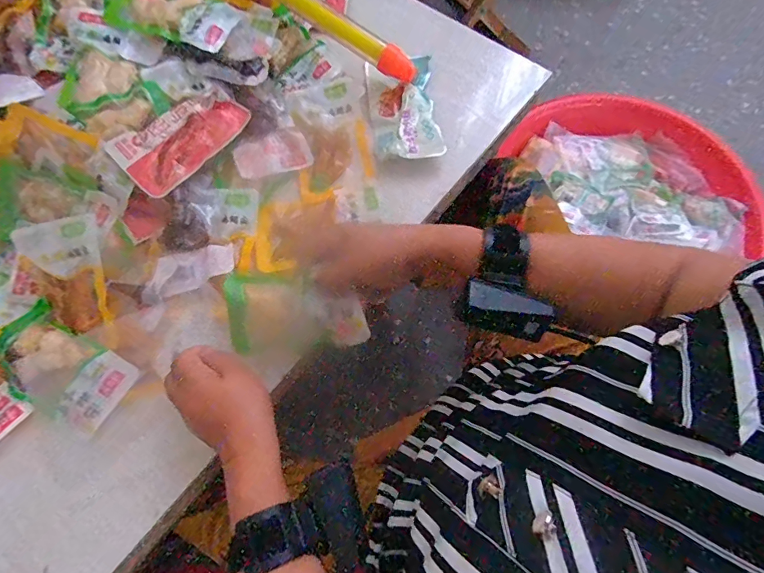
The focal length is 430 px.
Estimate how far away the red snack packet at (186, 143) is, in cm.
45.4
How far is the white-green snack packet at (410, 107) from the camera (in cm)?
50.1
